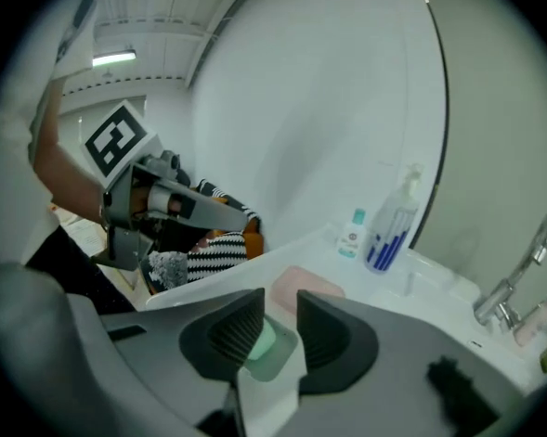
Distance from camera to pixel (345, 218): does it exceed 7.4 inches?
yes
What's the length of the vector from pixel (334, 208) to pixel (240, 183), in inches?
I get 28.5 inches.
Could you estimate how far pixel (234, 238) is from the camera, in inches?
Its depth is about 29.4 inches.
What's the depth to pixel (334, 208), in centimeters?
Approximately 43.4 centimeters.
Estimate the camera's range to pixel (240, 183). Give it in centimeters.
Estimated at 96.5 centimeters.
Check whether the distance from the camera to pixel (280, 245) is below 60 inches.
yes
